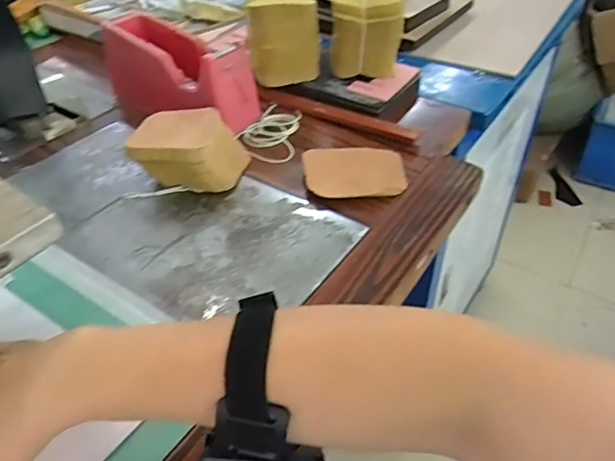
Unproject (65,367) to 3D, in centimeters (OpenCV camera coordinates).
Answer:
(-11.9, 6.7, 25.8)

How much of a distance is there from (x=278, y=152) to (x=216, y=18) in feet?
1.07

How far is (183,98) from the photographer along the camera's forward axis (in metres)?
0.58

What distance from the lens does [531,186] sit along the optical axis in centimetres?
166.2

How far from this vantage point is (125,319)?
397 millimetres

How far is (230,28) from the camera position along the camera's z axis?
0.74 meters

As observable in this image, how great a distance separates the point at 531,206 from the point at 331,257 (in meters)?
1.46

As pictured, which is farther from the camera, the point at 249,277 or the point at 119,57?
the point at 119,57

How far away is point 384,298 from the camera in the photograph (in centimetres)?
41.3

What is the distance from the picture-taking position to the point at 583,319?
135.4 centimetres

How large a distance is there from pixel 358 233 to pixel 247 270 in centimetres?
10.5

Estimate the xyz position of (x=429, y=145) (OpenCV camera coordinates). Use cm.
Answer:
(15.2, -10.6, 63.8)

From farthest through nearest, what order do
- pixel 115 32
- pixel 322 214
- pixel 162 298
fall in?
1. pixel 115 32
2. pixel 322 214
3. pixel 162 298

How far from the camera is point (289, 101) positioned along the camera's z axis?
62.6cm

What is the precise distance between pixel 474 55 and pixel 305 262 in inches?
20.24

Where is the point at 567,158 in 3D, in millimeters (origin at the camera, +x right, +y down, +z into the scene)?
(930, -257, 1826)

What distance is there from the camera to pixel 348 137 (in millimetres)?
579

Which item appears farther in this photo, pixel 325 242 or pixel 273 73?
pixel 273 73

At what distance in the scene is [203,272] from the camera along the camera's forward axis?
17.06 inches

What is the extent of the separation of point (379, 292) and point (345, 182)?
0.435 feet

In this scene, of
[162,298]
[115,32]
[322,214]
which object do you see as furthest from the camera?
[115,32]

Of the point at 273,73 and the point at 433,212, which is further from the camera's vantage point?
the point at 273,73

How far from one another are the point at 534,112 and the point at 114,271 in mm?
829
